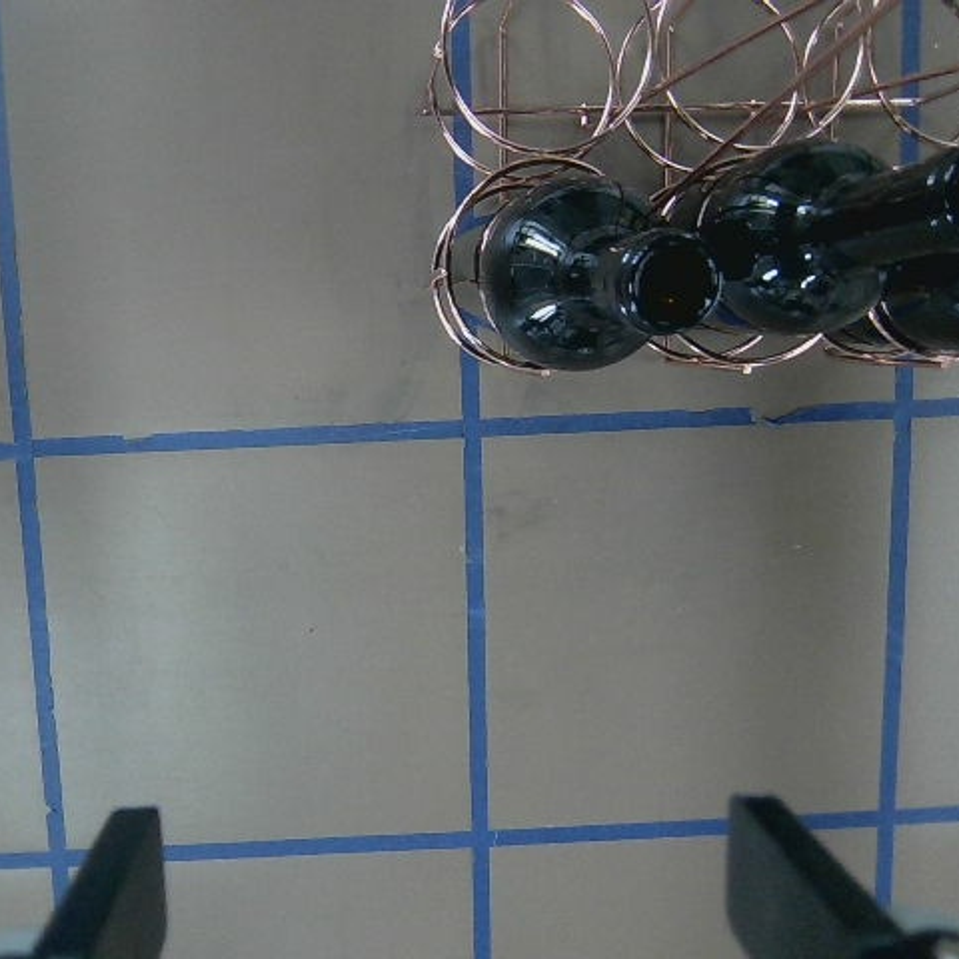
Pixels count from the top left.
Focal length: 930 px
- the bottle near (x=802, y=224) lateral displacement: right 13.8cm
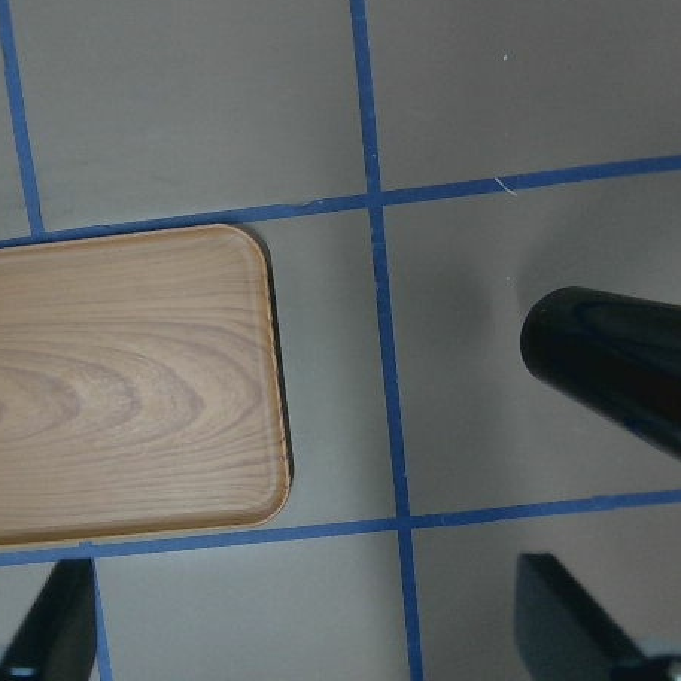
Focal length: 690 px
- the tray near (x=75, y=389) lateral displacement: left 14.3cm
